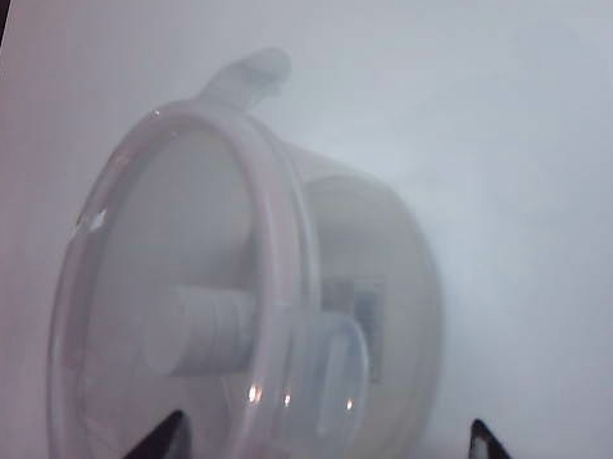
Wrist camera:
From the fingertips, how far forward (along the gripper axis) is the lid located at (x=187, y=310)?
100 millimetres.

Does the extended centerline of the gripper come within 40 millimetres of the lid located at (x=187, y=310)?
No.

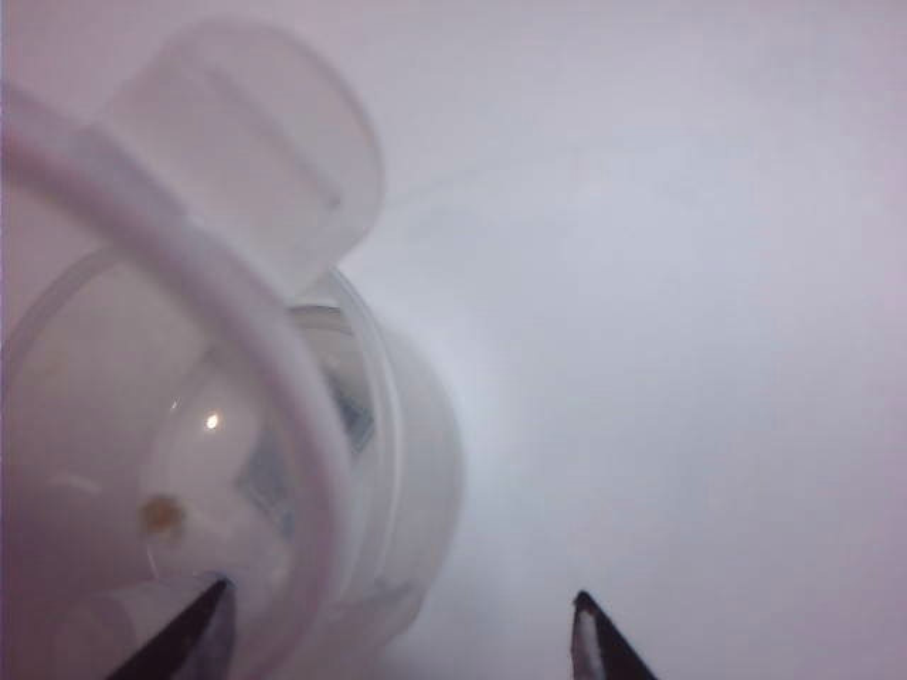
From the fingertips, how far forward (along the gripper axis) is the lid?
147 millimetres.

